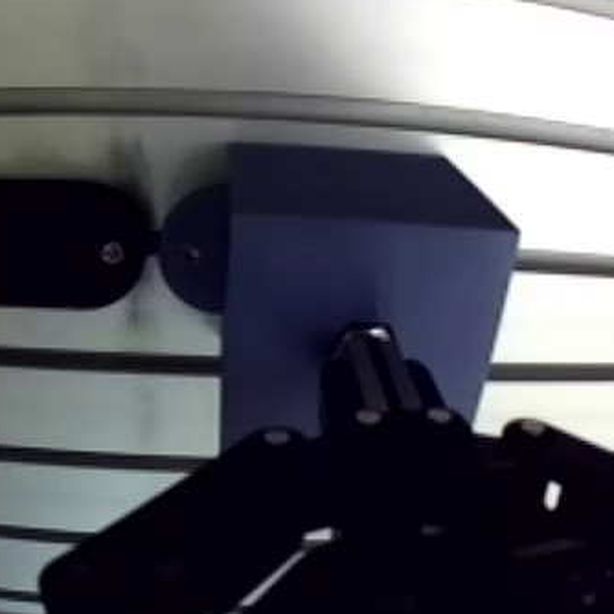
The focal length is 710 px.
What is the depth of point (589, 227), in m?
0.24
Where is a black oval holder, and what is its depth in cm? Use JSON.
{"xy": [6, 243], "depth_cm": 23.1}
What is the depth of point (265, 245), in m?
0.17
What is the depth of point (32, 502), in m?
0.30
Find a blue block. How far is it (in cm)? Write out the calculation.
Pixel: (363, 252)
Edge pixels: (227, 295), (506, 295)
Apparent span = 506 - 227 = 279 px
Real span ≈ 7.4 cm
Distance = focal length · real span / apparent span = 710 · 7.4 / 279 = 18.8 cm
